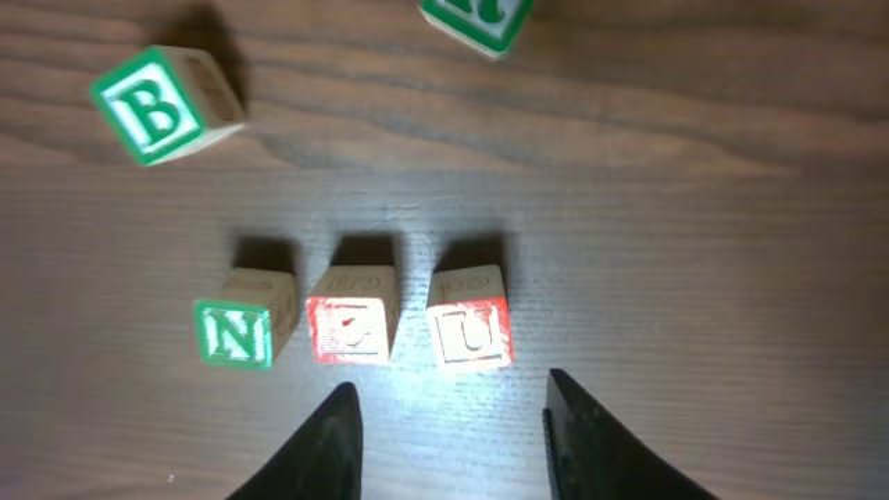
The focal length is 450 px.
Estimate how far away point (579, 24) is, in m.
0.159
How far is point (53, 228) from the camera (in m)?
0.198
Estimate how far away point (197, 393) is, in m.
0.228
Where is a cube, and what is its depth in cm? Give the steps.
Position in the image: (164, 99)
Edge pixels: (117, 131), (221, 73)
Span in pixels = √((221 − 117)² + (131 − 73)²) = 119 px
True span ≈ 4.1 cm
Depth = focal length × true span / span in pixels = 450 × 4.1 / 119 = 15.5 cm
